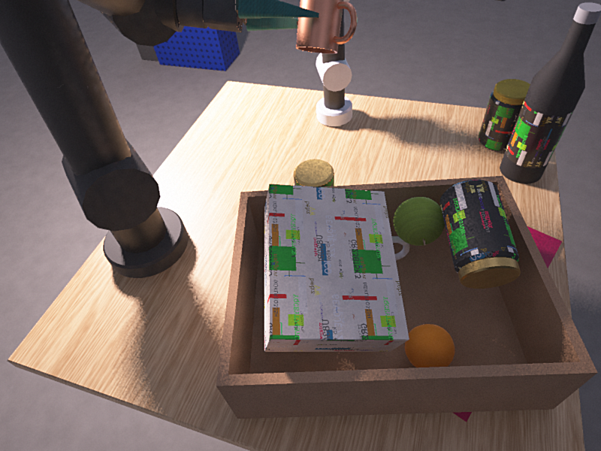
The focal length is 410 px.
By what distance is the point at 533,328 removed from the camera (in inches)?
20.94

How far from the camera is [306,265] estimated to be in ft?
1.62

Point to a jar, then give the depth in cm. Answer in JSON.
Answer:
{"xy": [502, 113], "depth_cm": 77.4}

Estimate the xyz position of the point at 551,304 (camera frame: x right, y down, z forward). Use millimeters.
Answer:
(295, 93, 486)

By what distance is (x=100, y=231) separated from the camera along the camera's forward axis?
5.665 feet

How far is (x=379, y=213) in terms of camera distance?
0.55 m

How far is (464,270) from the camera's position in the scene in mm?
506

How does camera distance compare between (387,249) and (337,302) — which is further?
(387,249)

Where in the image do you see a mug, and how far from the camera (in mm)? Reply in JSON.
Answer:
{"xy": [324, 26], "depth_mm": 642}

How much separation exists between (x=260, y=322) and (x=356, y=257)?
0.20 m

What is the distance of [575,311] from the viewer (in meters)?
1.33

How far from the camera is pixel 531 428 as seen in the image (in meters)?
0.51

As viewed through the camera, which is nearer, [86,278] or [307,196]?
[307,196]

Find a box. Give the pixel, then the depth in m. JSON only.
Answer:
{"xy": [330, 272], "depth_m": 0.495}

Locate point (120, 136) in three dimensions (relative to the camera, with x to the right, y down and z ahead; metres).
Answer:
(-0.247, -0.122, 0.567)

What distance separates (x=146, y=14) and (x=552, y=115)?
0.65 metres

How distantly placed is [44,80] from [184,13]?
10.24 inches

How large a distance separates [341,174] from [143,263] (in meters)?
0.41

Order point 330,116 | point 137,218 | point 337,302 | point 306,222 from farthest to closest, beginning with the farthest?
point 330,116 → point 137,218 → point 306,222 → point 337,302

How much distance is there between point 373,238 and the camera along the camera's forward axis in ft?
1.74
